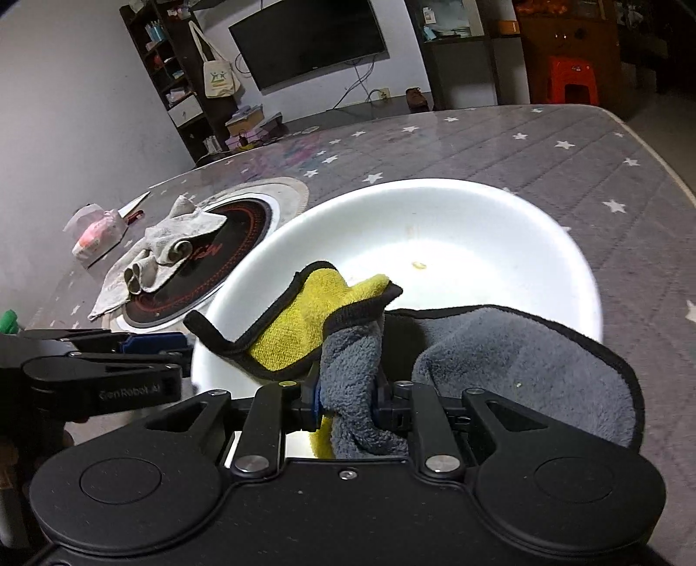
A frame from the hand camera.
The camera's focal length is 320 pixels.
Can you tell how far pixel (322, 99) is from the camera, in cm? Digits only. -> 214
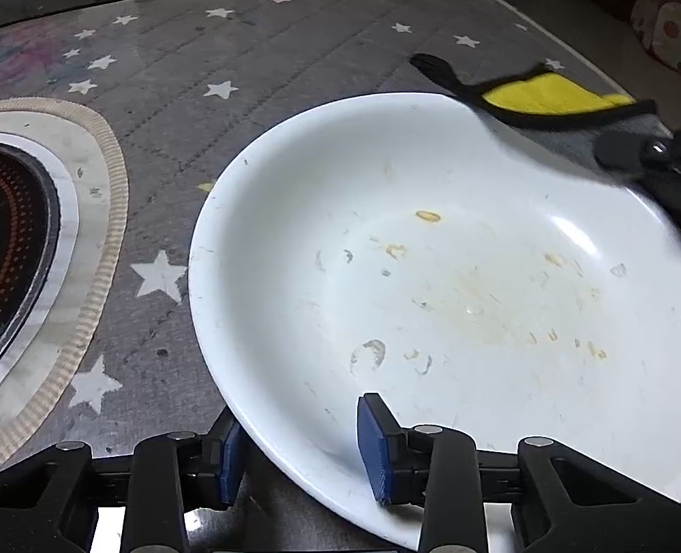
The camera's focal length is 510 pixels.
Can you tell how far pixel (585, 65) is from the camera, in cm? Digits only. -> 43
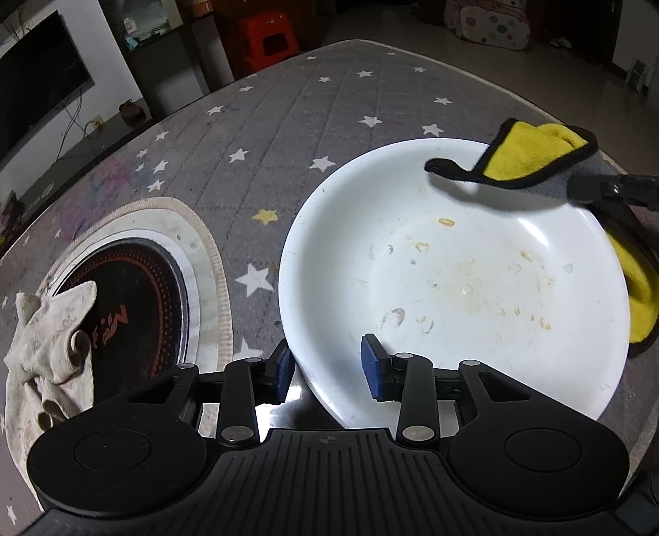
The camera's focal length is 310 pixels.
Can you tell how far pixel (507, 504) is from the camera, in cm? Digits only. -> 3
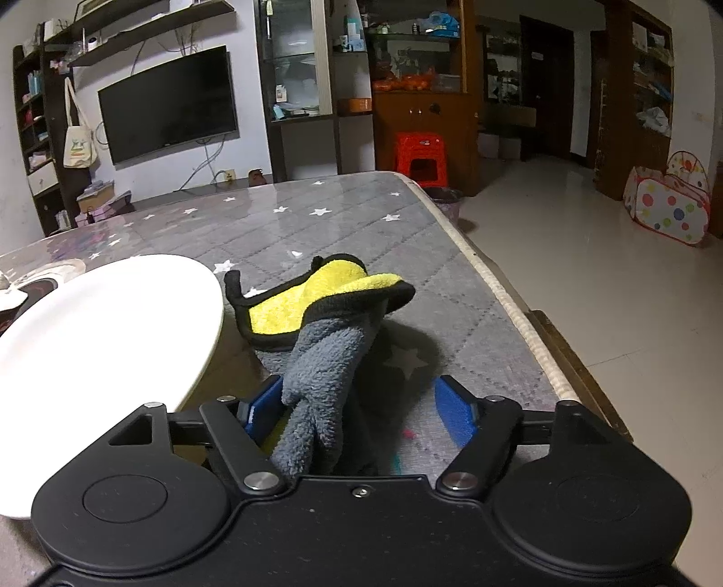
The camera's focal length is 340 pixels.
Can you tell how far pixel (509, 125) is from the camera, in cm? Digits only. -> 342
